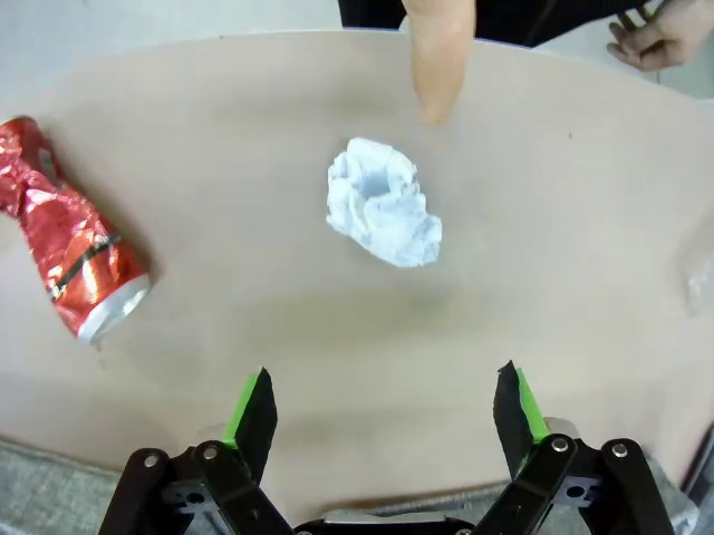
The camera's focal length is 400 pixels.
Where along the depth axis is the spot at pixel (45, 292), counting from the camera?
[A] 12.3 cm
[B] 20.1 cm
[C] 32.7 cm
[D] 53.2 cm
[B] 20.1 cm
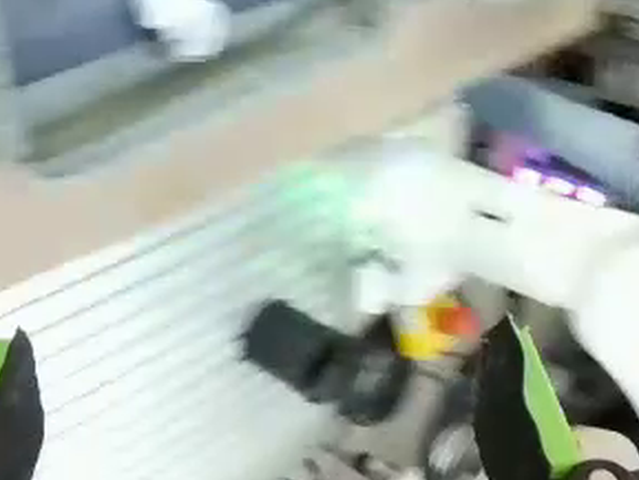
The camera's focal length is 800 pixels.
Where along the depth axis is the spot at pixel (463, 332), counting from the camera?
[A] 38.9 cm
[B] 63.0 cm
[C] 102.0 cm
[C] 102.0 cm
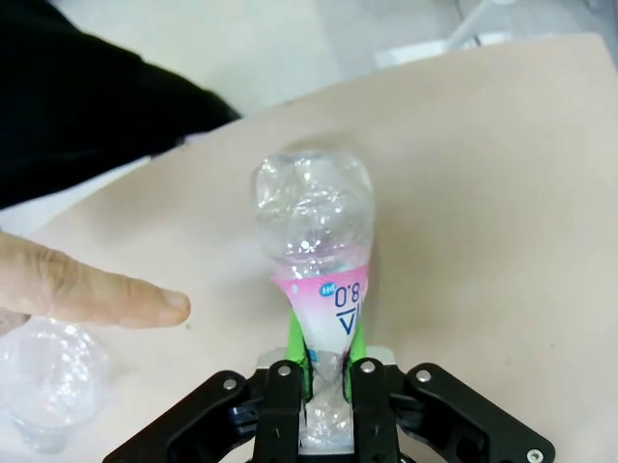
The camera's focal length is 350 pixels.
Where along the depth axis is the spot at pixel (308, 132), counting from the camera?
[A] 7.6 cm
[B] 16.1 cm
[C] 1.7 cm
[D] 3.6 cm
[B] 16.1 cm
